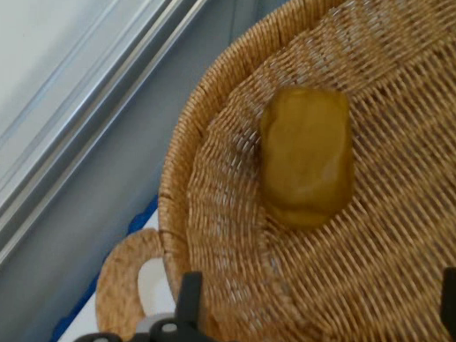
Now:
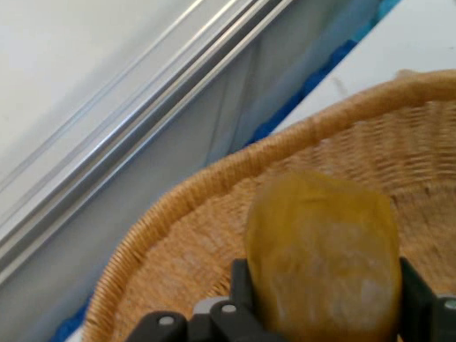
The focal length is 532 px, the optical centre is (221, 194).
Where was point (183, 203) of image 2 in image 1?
[240, 64]
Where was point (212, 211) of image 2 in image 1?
[268, 76]
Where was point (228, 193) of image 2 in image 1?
[283, 50]
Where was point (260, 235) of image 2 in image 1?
moved
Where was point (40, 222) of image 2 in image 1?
[79, 138]
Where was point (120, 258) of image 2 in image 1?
[184, 130]
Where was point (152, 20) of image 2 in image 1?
out of view
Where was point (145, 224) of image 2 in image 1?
[204, 90]
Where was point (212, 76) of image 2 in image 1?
out of view
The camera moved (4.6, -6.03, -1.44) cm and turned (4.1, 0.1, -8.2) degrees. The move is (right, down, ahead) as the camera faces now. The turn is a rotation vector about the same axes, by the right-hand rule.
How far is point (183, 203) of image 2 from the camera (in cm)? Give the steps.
Match in image 1: (240, 64)
Lens distortion: small
Without the rotation = (240, 64) rotated by (-4.1, -0.1, 8.2) degrees = (254, 107)
Shift in y = 107 − 203 = -96 px
Pixels from centre = 107 − 194 = -87 px
Depth = (focal length × move down − pixels from centre × move ahead) ÷ shift = (532 × (-6.03) − (-87) × (-1.44)) ÷ (-96) = (-3207.96 − 125.28) ÷ (-96) = -3333.24 ÷ (-96) = 34.7 cm
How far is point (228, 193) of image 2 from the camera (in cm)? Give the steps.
Match in image 1: (283, 50)
Lens distortion: small
Without the rotation = (283, 50) rotated by (-4.1, -0.1, 8.2) degrees = (298, 100)
Shift in y = 100 − 193 = -93 px
Pixels from centre = 100 − 194 = -94 px
Depth = (focal length × move down − pixels from centre × move ahead) ÷ shift = (532 × (-6.03) − (-94) × (-1.44)) ÷ (-93) = (-3207.96 − 135.36) ÷ (-93) = -3343.32 ÷ (-93) = 35.9 cm
